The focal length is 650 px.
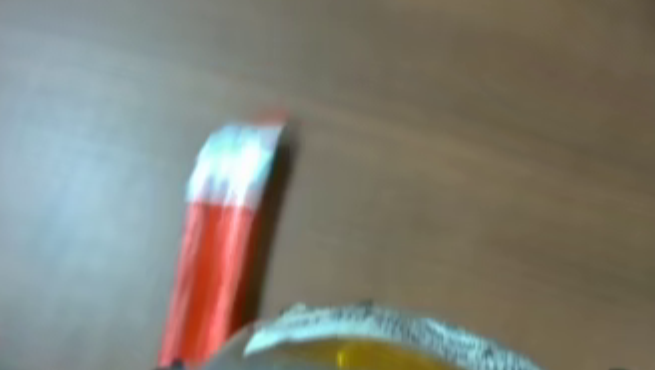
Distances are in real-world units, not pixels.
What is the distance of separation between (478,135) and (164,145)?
5.16 inches

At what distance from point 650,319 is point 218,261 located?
6.47 inches

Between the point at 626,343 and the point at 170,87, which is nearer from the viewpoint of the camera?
the point at 626,343

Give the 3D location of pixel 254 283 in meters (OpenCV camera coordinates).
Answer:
(-0.027, 0.038, 0.258)

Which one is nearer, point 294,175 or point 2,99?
point 294,175

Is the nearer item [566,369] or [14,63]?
[566,369]

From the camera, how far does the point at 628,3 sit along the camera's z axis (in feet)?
0.893

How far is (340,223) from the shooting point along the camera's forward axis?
0.261 meters

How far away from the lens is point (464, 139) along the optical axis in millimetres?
264

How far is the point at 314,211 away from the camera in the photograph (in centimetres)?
26.3

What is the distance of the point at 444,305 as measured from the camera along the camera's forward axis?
0.810 feet

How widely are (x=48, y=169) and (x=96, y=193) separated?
0.024 meters

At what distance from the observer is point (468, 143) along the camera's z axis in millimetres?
263

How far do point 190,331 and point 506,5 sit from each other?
0.188m

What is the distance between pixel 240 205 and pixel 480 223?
0.307ft

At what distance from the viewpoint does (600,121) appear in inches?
10.20

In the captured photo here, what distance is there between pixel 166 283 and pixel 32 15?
142mm

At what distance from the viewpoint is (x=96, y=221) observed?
274mm

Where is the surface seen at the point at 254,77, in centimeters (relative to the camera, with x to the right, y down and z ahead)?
(-3.1, -4.7, 28.4)

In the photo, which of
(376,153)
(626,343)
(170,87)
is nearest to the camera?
(626,343)

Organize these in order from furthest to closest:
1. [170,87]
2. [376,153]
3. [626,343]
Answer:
[170,87] > [376,153] > [626,343]

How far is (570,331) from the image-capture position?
0.781 feet

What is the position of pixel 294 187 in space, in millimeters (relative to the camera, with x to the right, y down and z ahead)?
(-13, 1, 267)
